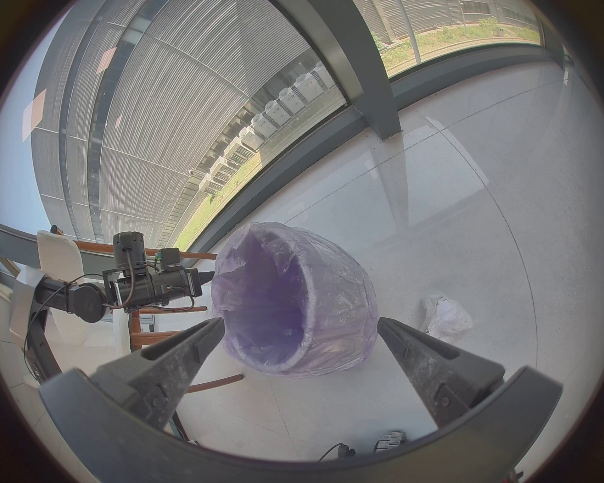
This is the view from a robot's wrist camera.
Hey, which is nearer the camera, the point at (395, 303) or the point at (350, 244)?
The point at (395, 303).
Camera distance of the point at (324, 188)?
456 mm.
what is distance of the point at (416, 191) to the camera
308 mm.
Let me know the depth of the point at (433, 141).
286 mm.
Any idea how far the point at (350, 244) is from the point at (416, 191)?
198 mm.
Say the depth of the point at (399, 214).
327 mm.
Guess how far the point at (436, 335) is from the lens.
215 mm.
